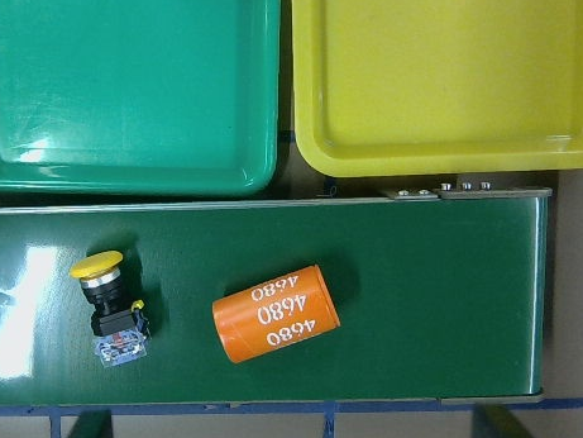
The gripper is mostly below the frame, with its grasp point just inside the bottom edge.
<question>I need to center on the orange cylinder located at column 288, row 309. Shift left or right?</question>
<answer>Going by the photo, right.</answer>
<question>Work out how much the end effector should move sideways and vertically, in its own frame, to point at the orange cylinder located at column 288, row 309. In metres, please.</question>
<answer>Move the gripper 0.017 metres right and 0.040 metres down.</answer>
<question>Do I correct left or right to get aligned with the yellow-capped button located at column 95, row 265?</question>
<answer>The yellow-capped button located at column 95, row 265? left.</answer>
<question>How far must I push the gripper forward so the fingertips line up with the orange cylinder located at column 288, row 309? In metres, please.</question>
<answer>The orange cylinder located at column 288, row 309 is 0.244 metres ahead.</answer>
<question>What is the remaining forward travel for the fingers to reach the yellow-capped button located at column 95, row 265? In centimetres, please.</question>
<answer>Something like 25.6 centimetres.</answer>
